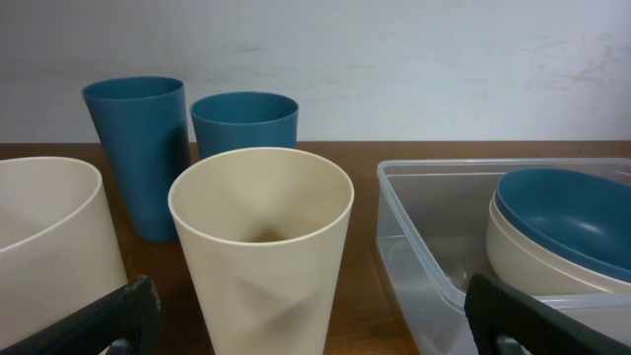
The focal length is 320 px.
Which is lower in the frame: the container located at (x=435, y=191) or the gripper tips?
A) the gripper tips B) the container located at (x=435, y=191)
A) the gripper tips
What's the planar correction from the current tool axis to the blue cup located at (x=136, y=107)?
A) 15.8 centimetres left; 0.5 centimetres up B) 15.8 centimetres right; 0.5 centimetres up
A) 15.8 centimetres left; 0.5 centimetres up
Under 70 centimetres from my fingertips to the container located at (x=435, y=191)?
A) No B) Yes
B) Yes
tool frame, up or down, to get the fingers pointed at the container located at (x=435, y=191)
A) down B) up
A) down
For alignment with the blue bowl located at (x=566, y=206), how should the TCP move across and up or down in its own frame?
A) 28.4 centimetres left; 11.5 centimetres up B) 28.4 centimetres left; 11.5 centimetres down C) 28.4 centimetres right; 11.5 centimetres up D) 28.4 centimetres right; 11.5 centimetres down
D) 28.4 centimetres right; 11.5 centimetres down
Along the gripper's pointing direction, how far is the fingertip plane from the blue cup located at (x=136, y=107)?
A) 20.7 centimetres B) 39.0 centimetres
A) 20.7 centimetres
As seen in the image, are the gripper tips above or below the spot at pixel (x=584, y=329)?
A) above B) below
A) above
